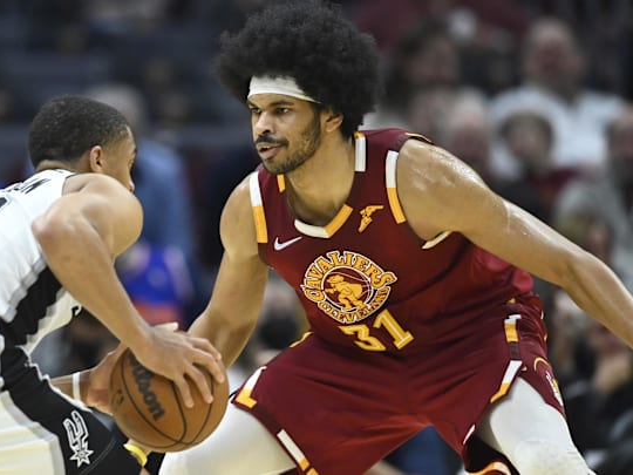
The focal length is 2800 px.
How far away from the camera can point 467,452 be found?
1019 cm

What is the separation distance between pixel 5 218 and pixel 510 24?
1402 centimetres

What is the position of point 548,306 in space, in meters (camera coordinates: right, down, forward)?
(1.22, 0.36, 14.70)

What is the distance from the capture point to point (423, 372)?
34.3 ft

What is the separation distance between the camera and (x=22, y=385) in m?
8.96

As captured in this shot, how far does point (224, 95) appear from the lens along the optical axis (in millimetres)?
22330

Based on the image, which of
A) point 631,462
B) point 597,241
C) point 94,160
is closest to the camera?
point 94,160

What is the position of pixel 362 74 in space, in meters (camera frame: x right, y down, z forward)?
(0.18, -0.62, 10.59)

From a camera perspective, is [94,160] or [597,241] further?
[597,241]

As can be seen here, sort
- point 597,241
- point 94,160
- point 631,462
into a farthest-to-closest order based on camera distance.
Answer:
1. point 597,241
2. point 631,462
3. point 94,160

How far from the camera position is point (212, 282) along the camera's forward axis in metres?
19.0

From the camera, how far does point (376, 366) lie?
34.9 ft

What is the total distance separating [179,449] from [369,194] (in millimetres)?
1234

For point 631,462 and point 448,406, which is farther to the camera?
point 631,462

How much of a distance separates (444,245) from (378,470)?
4.06 metres

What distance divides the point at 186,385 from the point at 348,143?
5.48 ft

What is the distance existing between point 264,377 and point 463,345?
82 cm

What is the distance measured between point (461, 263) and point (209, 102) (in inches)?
457

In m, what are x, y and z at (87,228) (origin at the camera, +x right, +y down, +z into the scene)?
(-0.70, -0.03, 8.56)

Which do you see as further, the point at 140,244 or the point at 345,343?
the point at 140,244

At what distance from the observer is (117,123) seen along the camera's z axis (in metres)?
9.95

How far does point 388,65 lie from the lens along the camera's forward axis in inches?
794

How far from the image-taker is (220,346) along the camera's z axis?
1081cm
